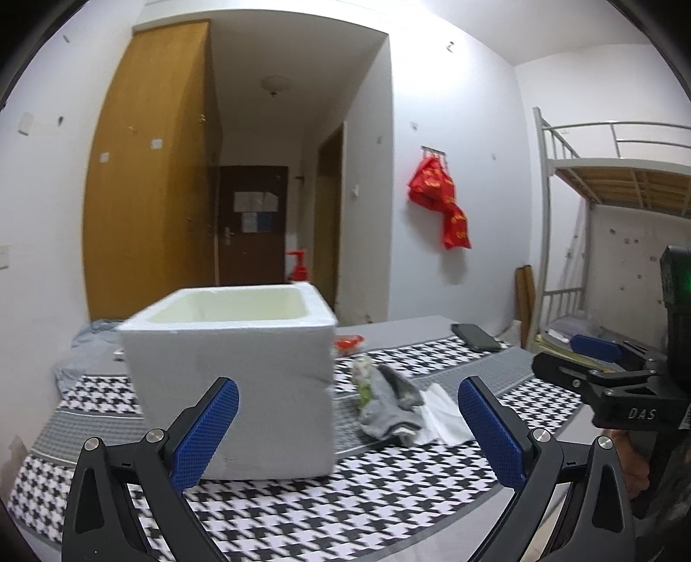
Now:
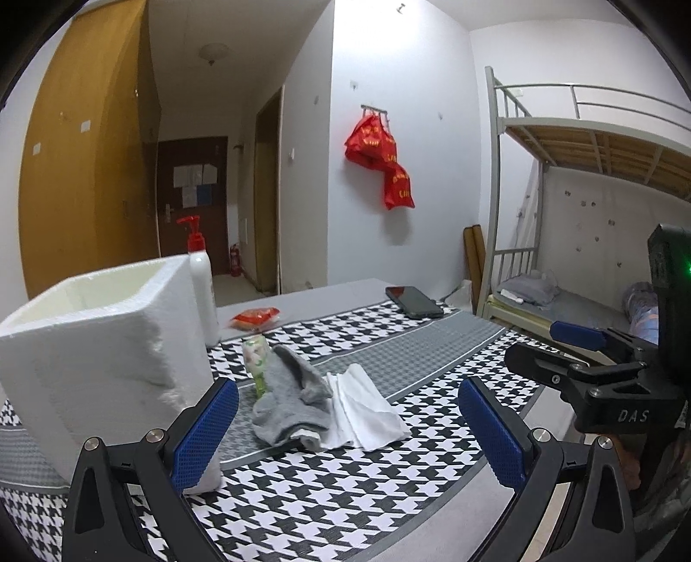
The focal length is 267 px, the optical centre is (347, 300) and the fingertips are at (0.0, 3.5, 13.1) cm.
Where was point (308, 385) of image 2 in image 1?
[407, 394]
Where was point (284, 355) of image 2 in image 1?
[386, 371]
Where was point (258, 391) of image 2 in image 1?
[363, 399]
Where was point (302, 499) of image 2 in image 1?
[401, 479]
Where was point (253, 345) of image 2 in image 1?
[363, 362]
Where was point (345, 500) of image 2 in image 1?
[434, 481]
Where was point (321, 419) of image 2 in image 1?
[417, 420]
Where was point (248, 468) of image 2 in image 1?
[355, 458]
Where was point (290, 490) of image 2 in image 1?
[392, 473]
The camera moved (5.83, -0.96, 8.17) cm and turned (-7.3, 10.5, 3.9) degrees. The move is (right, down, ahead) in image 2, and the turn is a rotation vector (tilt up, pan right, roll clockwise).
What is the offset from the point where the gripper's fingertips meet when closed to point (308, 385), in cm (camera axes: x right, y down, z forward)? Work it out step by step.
Match in image 1: (407, 394)
Lens distortion: too large to triangulate
Estimated depth ≈ 24.4 cm
Right of the camera ≈ -3.7 cm
Down from the camera ≈ 8.1 cm
From the fingertips = (right, down, depth) - fingertips = (-3.7, 8.1, 24.4) - (0.0, 3.5, 13.1) = (-3.7, 4.6, 11.3) cm
Between the fingers? no
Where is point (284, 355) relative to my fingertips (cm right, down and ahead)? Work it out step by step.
Match in image 1: (386, 371)
Lens distortion: too large to triangulate
Estimated depth ≈ 27.4 cm
Right of the camera ≈ -6.7 cm
Down from the camera ≈ 5.8 cm
From the fingertips = (right, down, depth) - fingertips = (-6.7, 5.8, 27.4) - (0.0, 3.5, 13.1) = (-6.7, 2.3, 14.3) cm
Between the fingers? no
